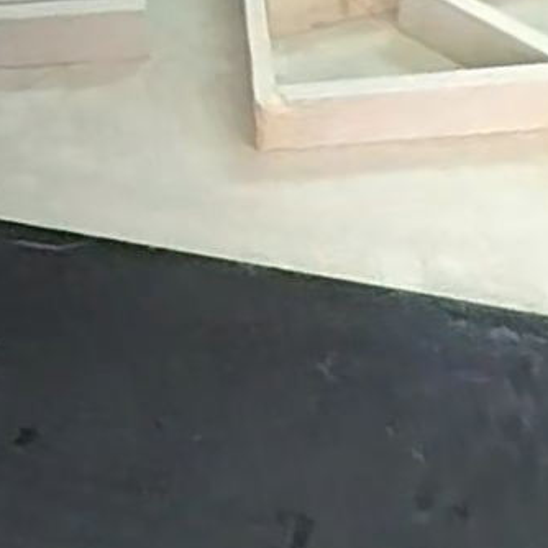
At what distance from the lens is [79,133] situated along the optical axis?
2.675 feet

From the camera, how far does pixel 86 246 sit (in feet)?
2.478

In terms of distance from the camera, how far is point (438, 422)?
66.8cm

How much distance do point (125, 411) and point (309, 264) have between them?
160 mm

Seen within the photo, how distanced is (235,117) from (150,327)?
189 mm

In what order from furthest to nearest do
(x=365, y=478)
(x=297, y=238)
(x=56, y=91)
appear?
1. (x=56, y=91)
2. (x=297, y=238)
3. (x=365, y=478)

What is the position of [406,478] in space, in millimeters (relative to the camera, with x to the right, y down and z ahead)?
(76, 118, 648)

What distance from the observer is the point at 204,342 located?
0.705 metres

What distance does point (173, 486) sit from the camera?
25.51 inches

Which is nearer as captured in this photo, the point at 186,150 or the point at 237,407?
the point at 237,407

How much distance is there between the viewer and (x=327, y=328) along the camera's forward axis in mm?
713

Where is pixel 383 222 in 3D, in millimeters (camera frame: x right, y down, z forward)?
(74, -35, 758)

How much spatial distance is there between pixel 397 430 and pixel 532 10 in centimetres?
38.7

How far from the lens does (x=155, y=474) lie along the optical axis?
652 mm

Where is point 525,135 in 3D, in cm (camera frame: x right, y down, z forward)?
(18.0, -9.9, 79.9)

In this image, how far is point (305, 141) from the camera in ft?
2.611

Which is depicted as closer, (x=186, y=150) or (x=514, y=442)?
(x=514, y=442)

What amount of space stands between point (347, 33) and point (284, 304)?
0.857 feet

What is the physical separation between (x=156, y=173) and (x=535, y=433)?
31.8cm

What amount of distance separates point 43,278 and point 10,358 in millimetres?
66

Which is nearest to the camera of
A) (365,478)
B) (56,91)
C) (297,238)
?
(365,478)

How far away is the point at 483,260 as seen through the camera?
741mm
